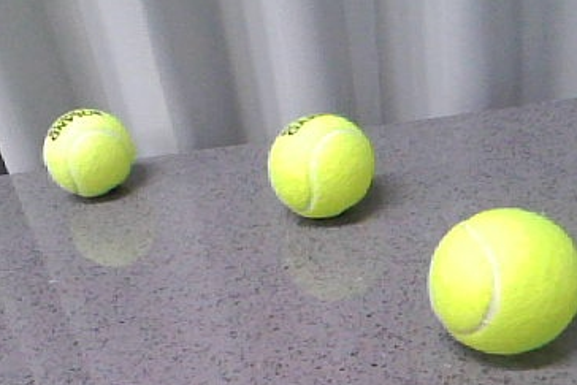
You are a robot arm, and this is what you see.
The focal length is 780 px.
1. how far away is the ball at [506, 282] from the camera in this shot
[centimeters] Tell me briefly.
About 33.3 centimetres.
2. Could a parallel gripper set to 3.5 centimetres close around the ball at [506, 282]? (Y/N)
N
